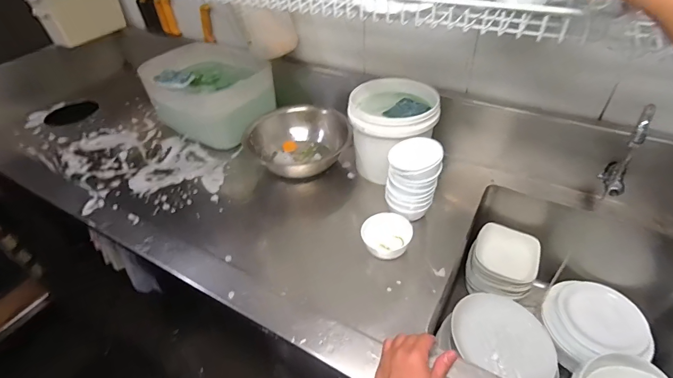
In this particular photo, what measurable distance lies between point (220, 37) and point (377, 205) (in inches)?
32.69

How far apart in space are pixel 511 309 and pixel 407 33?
29.33 inches

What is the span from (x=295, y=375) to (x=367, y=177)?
2.998 ft

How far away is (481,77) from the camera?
3.002 feet

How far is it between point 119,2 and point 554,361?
1.808 meters

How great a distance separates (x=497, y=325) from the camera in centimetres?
83.8

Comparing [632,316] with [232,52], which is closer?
[632,316]

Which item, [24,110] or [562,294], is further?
[24,110]

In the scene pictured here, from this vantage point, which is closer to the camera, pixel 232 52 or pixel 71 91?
pixel 232 52

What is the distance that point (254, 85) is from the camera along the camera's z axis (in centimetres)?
112.9

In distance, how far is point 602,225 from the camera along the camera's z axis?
2.954ft

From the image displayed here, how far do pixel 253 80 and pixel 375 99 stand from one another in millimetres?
393

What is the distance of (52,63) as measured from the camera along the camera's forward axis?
4.659 feet

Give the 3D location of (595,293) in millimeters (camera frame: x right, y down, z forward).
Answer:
(662, 268, 930)

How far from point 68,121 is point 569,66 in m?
1.511

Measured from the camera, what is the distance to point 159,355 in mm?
1498

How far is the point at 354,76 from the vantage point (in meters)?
1.093

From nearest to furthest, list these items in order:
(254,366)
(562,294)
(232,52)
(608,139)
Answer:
(608,139) → (562,294) → (232,52) → (254,366)

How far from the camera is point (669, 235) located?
0.813 metres

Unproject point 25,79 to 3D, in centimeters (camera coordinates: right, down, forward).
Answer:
(-118.4, -41.6, 138.6)

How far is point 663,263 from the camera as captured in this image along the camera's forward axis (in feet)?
2.737

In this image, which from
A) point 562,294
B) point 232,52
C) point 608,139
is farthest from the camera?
point 232,52

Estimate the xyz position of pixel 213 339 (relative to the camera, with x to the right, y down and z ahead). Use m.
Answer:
(-0.513, 0.628, 1.518)
